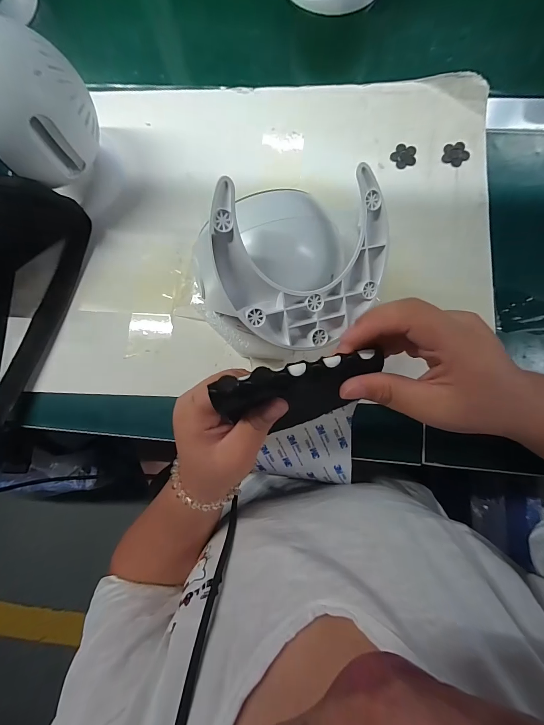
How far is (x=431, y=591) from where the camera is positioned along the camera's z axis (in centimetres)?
20.0

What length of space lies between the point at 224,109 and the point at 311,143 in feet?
0.354

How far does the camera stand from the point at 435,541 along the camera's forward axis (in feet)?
0.740

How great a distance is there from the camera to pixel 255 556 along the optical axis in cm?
24.3

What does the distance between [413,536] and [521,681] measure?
3.34 inches

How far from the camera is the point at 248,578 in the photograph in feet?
0.757

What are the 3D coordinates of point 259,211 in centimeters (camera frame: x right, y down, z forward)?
(-0.9, -10.0, 21.0)

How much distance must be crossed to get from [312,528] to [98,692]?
168 mm

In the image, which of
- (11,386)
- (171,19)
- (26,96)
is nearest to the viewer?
(26,96)

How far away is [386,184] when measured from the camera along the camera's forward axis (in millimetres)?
334

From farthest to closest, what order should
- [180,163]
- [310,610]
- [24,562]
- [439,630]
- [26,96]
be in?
[24,562]
[180,163]
[26,96]
[310,610]
[439,630]

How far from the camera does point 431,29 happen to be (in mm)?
473

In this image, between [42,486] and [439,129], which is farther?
[42,486]

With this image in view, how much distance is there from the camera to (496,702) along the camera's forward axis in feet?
0.506

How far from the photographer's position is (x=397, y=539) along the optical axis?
0.765 feet

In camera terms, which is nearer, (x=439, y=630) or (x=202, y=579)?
(x=439, y=630)

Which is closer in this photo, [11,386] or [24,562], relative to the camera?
[11,386]

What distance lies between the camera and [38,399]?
325 millimetres

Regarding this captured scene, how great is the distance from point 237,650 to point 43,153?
0.402 meters

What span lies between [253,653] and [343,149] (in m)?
0.443

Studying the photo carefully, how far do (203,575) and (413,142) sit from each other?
18.00 inches

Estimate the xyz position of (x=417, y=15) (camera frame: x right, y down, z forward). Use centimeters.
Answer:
(21.7, -51.9, 47.3)

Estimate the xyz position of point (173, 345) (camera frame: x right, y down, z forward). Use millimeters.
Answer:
(-101, -17, 325)
